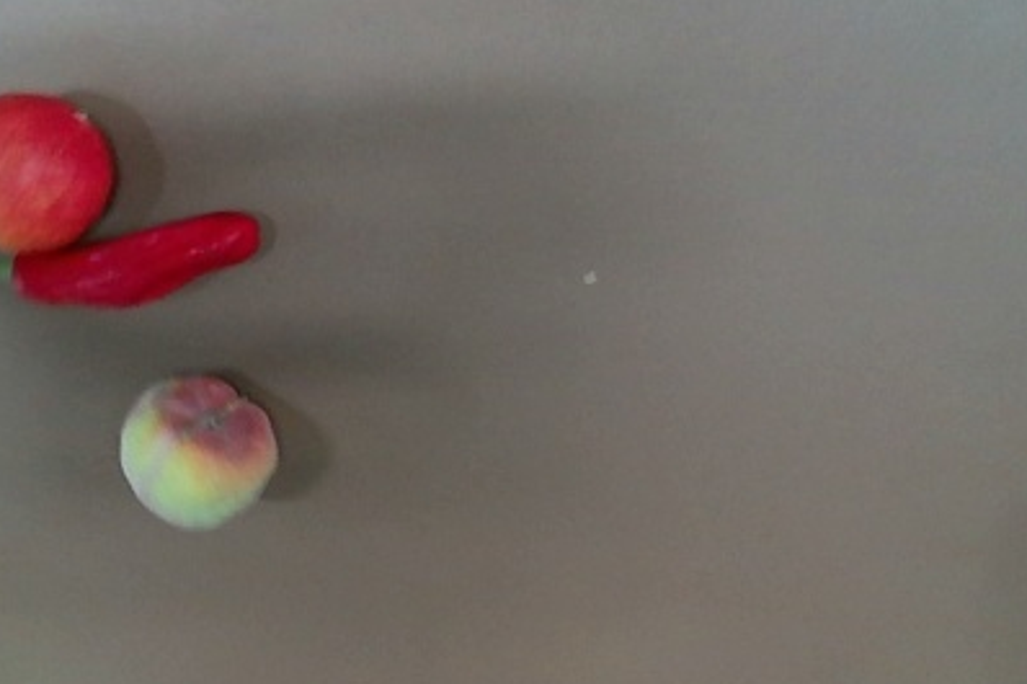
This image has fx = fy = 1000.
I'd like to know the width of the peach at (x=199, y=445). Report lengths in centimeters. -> 7.9 cm
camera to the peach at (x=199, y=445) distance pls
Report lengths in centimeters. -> 51.4 cm
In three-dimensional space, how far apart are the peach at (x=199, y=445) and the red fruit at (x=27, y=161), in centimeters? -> 16.3 cm
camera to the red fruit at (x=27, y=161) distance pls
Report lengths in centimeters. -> 48.2 cm
